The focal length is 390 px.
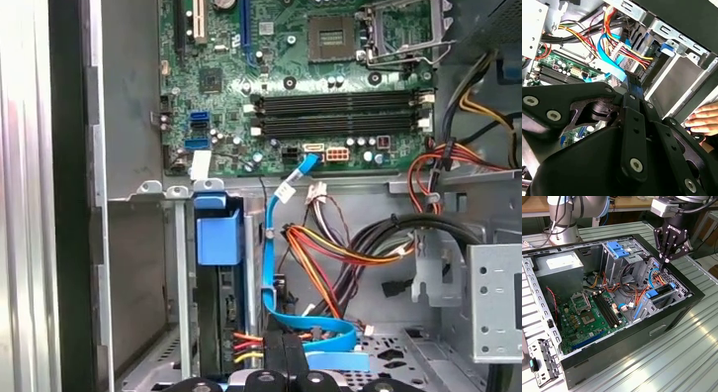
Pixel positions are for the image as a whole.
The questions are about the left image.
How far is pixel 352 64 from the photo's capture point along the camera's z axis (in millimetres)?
347

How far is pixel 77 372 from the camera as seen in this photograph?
0.682 feet

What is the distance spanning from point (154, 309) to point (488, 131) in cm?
33.1

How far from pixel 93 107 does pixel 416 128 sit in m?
0.26

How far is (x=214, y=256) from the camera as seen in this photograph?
0.711ft

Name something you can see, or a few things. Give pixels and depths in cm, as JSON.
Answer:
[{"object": "disk", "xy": [218, 294], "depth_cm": 22.1}]

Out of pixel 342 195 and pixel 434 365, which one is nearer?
pixel 434 365

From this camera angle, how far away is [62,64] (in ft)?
0.69

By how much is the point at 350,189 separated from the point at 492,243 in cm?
13.5

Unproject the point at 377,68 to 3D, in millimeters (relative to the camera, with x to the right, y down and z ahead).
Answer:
(103, -113, 344)

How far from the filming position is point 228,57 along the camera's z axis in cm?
35.9

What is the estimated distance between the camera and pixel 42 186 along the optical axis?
15.69 inches

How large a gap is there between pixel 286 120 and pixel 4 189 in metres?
0.30

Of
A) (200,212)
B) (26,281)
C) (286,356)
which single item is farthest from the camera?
(26,281)

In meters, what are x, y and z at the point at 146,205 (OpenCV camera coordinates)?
(-0.098, 0.009, 0.334)

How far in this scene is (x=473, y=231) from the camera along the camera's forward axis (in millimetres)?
266

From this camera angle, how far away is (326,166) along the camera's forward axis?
350mm
